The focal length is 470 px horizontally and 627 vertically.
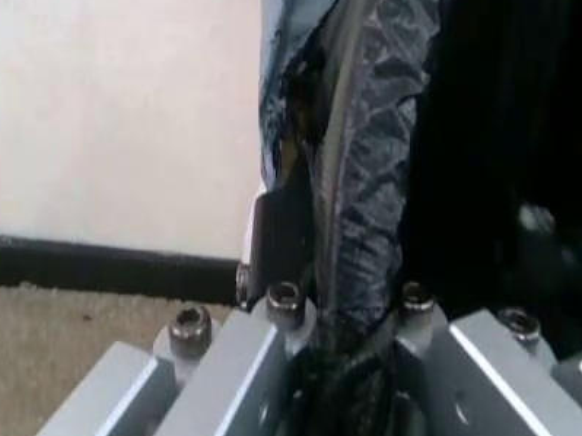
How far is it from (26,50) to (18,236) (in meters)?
0.173

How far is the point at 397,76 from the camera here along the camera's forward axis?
0.305 feet

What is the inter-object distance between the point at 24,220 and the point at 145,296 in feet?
0.475

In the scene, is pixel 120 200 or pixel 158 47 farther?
pixel 120 200

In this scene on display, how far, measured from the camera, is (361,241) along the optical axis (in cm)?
9.4

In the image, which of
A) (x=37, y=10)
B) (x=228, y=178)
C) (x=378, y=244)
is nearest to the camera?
(x=378, y=244)

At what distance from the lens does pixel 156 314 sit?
1.786ft

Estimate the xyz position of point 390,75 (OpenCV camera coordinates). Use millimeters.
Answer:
(19, -21, 93)

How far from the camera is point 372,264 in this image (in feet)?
0.313

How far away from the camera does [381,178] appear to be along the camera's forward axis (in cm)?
9.3

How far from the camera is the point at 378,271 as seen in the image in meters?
0.096

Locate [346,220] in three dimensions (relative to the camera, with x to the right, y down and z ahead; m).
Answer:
(0.011, 0.000, 0.094)

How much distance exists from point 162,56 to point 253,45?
0.084 meters

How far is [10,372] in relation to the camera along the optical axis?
18.48 inches

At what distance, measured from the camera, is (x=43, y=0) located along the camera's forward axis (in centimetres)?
39.2

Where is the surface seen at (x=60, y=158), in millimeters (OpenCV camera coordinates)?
(-233, -45, 468)

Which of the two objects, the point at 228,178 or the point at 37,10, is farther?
the point at 228,178

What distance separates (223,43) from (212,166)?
0.344ft

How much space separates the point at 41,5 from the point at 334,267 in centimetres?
40.1

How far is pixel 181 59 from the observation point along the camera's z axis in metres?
0.430

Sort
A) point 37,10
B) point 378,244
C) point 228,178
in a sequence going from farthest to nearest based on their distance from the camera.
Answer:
point 228,178, point 37,10, point 378,244
